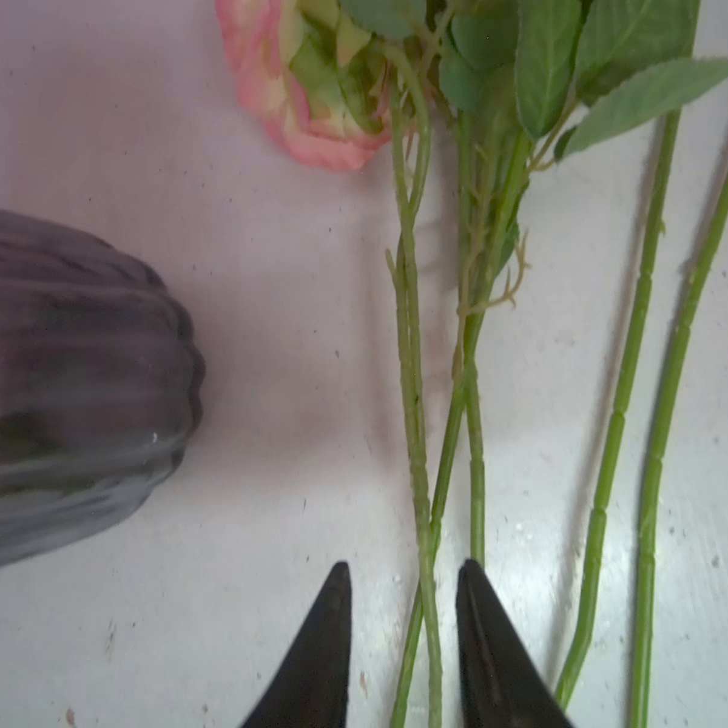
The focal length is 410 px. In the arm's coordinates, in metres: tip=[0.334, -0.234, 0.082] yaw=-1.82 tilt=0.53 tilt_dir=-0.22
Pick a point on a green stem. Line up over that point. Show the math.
Green stem: pixel (637, 704)
Spot straight below the gripper: (400, 504)
Error right in the image: about 0.091 m
Error up in the image: about -0.072 m
Image right, in the arm's axes = (cos(yaw), sin(yaw)) = (cos(-1.82), sin(-1.82)) = (-0.247, -0.969)
Image up, in the arm's axes = (-sin(yaw), cos(yaw)) = (0.969, -0.247)
Move = error right * image right + error up * image up = 0.091 * (-0.247, -0.969) + (-0.072) * (0.969, -0.247) = (-0.092, -0.070) m
New position = tip + move = (0.334, -0.234) + (-0.092, -0.070) = (0.242, -0.304) m
Distance to move = sqrt((-0.092)^2 + (-0.070)^2) = 0.116 m
Lined up to begin with (within 0.02 m)? 0.116 >= 0.02, so no
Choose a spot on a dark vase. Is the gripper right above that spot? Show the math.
Dark vase: pixel (10, 362)
Spot straight below the gripper: (400, 504)
Error right in the image: about -0.086 m
Error up in the image: about 0.050 m
Image right, in the arm's axes = (cos(yaw), sin(yaw)) = (cos(-1.82), sin(-1.82)) = (-0.247, -0.969)
Image up, in the arm's axes = (-sin(yaw), cos(yaw)) = (0.969, -0.247)
Move = error right * image right + error up * image up = -0.086 * (-0.247, -0.969) + 0.050 * (0.969, -0.247) = (0.070, 0.071) m
New position = tip + move = (0.334, -0.234) + (0.070, 0.071) = (0.404, -0.163) m
Distance to move = sqrt(0.070^2 + 0.071^2) = 0.100 m
Lined up (within 0.02 m)? 0.100 >= 0.02, so no
